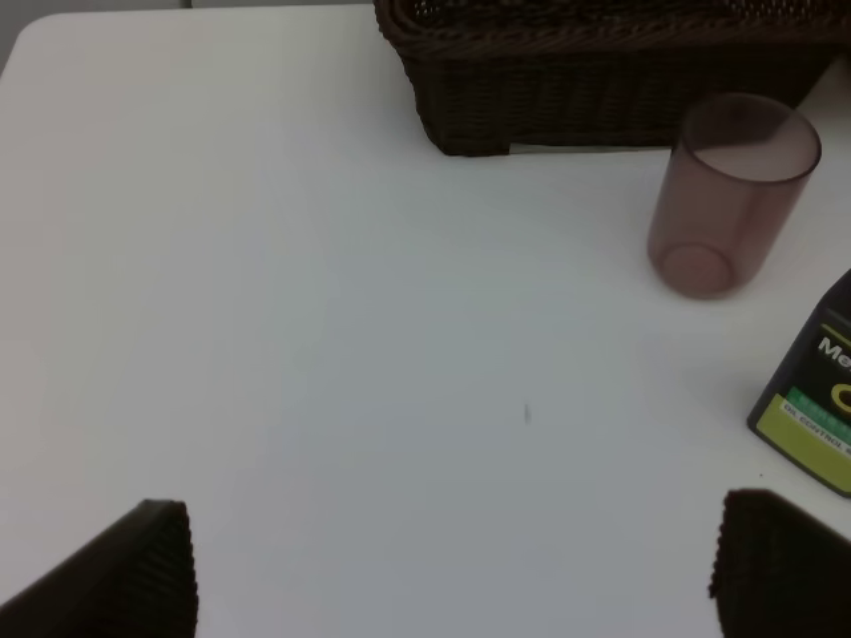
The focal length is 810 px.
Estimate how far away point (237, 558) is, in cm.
37.8
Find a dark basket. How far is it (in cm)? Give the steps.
Location: (599, 80)
Opposite edges: (408, 78), (819, 78)
Apparent size = 819 − 408 = 411 px
Actual size ≈ 25.2 cm
Distance from the camera = focal length × actual size / apparent size = 810 × 25.2 / 411 = 49.7 cm
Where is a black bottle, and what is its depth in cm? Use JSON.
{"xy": [814, 414], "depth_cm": 37.6}
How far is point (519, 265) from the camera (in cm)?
49.9
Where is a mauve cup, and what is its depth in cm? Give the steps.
Location: (731, 193)
Opposite edges: (670, 286), (773, 100)
Apparent size = √((773 − 670)² + (286 − 100)²) = 213 px
Actual size ≈ 11.5 cm
Distance from the camera = focal length × actual size / apparent size = 810 × 11.5 / 213 = 43.7 cm
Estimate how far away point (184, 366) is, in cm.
45.0
